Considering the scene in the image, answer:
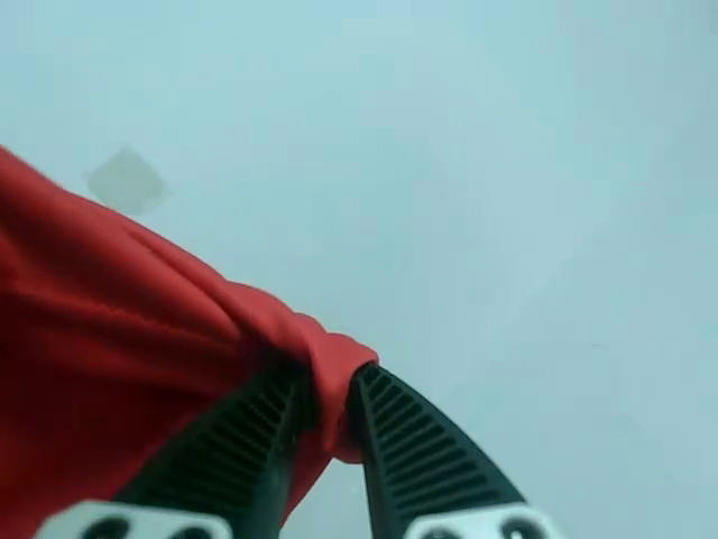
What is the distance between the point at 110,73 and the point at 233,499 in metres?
0.458

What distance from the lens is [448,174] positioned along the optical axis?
1.673 feet

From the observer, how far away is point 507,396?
51.7cm

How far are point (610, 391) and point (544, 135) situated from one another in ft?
0.895

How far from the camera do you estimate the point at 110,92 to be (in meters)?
0.444

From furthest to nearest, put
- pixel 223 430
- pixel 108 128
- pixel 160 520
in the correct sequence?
pixel 108 128 > pixel 223 430 > pixel 160 520

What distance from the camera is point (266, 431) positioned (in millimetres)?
97

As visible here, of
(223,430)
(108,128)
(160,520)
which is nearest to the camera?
(160,520)

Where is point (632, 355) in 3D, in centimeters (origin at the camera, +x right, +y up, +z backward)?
(28.9, -9.3, -53.2)

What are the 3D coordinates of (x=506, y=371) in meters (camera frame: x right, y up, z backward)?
(0.155, -0.107, -0.518)

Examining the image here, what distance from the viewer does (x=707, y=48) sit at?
556 mm

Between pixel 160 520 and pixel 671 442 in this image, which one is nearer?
pixel 160 520

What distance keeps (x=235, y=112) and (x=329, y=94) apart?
0.091m

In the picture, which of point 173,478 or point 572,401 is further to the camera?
point 572,401

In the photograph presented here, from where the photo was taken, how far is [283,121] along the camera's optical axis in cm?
47.9

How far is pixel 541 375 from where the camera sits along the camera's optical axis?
0.522m

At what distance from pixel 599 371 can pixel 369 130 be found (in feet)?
1.115

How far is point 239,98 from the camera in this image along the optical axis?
47.0 centimetres

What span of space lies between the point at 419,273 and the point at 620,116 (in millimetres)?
277

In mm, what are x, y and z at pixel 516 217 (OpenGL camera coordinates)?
(167, 49, -522)

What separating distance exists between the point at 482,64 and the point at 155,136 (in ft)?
1.065

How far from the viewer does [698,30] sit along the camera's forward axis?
1.824 feet
